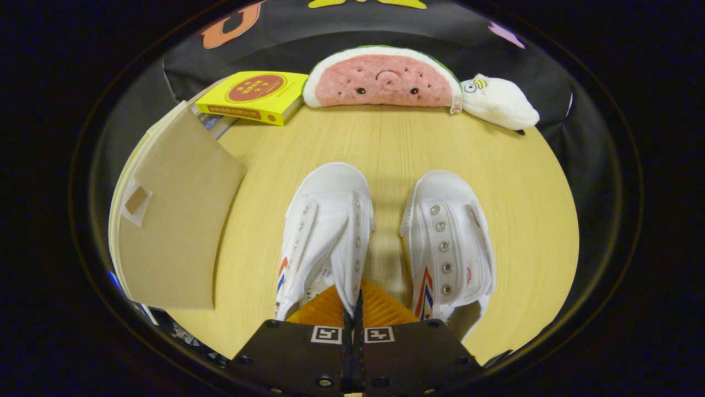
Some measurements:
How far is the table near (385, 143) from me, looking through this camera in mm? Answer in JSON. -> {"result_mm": 252}
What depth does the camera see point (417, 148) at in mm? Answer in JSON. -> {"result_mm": 246}
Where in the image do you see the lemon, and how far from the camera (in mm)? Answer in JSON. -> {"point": null, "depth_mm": null}
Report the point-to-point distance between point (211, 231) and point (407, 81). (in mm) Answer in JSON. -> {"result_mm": 390}
